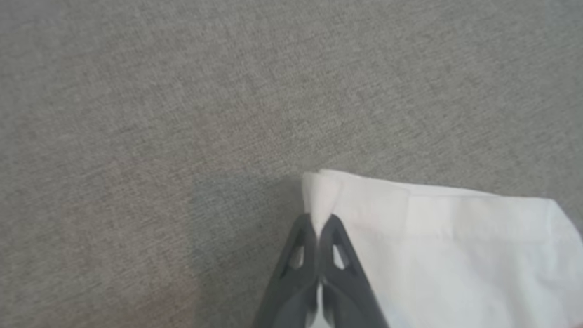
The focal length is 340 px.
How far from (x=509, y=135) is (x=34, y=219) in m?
0.184

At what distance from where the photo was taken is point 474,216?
4.95 inches

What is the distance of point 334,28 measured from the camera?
14.6cm

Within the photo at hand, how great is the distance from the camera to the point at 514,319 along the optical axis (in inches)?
4.63

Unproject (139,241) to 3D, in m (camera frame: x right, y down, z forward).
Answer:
(-0.049, 0.025, 0.113)

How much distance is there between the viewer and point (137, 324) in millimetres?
107

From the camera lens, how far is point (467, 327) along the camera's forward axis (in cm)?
11.6

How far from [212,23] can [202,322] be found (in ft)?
0.353

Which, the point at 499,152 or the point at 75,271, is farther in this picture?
the point at 499,152

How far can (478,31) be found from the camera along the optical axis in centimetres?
16.1

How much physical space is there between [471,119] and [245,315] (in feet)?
0.403

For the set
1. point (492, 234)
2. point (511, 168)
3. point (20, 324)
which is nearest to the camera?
point (20, 324)

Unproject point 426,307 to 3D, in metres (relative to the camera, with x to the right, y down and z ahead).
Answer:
(0.049, 0.052, 0.117)

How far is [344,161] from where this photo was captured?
13.2 cm

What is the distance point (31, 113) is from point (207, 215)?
6.5cm

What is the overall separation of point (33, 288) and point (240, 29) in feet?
0.366

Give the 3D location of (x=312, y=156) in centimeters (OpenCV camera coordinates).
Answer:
(0.8, -0.3, 13.0)

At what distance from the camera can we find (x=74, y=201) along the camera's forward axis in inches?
4.47

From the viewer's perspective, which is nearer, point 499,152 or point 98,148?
point 98,148

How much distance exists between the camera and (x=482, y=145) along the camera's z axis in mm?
144

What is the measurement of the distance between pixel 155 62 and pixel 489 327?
0.157 m

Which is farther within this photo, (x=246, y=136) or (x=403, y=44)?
(x=403, y=44)

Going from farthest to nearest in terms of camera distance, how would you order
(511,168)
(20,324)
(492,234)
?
(511,168)
(492,234)
(20,324)
